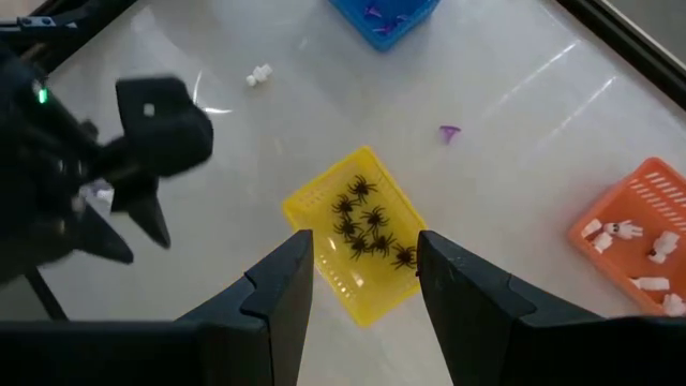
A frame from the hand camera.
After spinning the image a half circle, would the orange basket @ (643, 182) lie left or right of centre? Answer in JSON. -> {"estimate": "left"}
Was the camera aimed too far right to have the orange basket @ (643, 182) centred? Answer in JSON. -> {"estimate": "no"}
